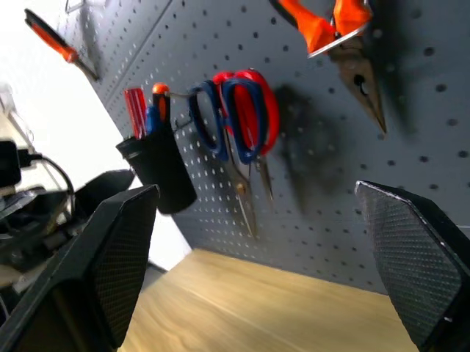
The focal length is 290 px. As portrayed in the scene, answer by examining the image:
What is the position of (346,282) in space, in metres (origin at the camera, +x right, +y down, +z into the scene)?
(0.143, 0.133, 0.355)

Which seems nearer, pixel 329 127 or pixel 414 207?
pixel 414 207

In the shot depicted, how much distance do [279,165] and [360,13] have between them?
0.584 ft

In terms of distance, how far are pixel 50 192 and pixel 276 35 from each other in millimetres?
222

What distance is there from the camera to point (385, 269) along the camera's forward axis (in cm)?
8.6

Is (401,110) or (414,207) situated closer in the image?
(414,207)

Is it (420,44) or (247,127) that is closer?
(420,44)

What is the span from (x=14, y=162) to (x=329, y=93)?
0.819 ft

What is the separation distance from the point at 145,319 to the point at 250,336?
25.8cm

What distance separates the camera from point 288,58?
0.796ft

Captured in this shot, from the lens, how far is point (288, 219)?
370mm

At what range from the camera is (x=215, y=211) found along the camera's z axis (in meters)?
0.52

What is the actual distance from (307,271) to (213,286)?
0.606 feet

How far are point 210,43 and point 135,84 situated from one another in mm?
219

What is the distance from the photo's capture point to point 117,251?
6.8cm

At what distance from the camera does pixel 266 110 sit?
0.24 meters

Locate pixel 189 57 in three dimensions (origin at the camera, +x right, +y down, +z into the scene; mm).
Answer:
(-47, -137, 333)

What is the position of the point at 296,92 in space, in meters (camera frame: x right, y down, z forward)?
(0.058, -0.073, 0.255)

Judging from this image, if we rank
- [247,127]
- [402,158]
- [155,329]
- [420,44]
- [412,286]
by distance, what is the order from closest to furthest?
[412,286], [420,44], [402,158], [247,127], [155,329]

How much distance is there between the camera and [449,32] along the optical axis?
0.533 ft

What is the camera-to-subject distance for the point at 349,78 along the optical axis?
7.54 inches

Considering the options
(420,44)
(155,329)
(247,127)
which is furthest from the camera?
(155,329)

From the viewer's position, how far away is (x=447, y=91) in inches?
7.03
